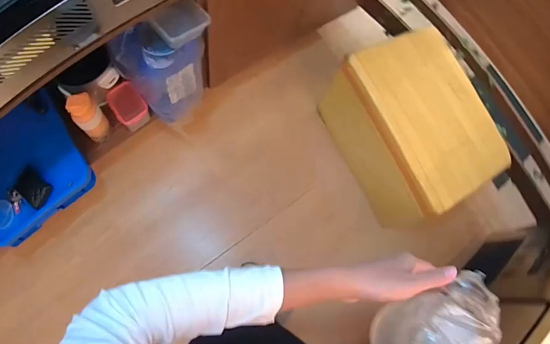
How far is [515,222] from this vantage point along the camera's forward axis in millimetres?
1448

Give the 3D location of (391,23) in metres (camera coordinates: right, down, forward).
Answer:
(0.453, -0.578, 1.369)

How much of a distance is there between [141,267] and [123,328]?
1.06 meters

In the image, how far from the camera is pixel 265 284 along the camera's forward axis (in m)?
0.35

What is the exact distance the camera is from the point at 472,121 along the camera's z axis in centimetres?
109.1

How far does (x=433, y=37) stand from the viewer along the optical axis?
117.0 cm

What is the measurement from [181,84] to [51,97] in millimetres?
448

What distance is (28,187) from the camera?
3.279ft

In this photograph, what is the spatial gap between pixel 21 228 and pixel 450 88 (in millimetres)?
1398

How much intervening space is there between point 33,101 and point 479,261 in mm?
2112

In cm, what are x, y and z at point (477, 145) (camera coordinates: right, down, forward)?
(63.3, -8.4, 108.2)

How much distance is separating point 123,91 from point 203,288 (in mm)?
945

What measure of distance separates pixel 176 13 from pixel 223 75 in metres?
0.38

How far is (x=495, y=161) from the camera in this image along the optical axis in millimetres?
1085

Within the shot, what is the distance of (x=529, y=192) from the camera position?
1257mm

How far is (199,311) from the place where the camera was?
1.081 feet

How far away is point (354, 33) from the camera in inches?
59.49

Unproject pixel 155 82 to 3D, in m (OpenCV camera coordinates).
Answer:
(-0.305, -0.230, 0.933)
